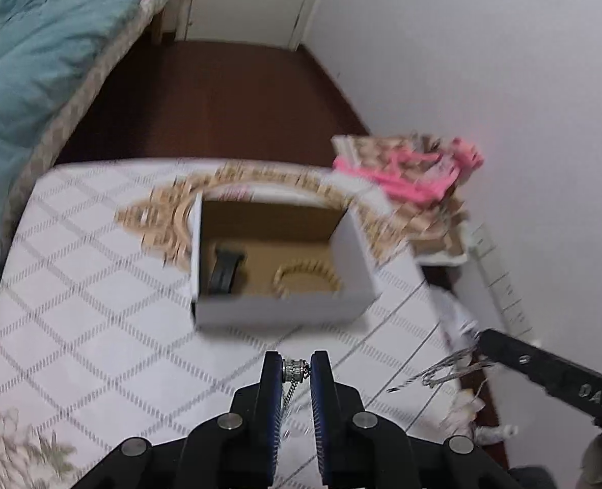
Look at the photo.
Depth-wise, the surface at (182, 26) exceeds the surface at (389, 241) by 1285 mm.
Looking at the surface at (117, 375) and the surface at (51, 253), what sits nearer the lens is the surface at (117, 375).
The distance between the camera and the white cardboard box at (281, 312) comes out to 294 mm.
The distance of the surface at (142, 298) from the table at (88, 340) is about 76 mm.
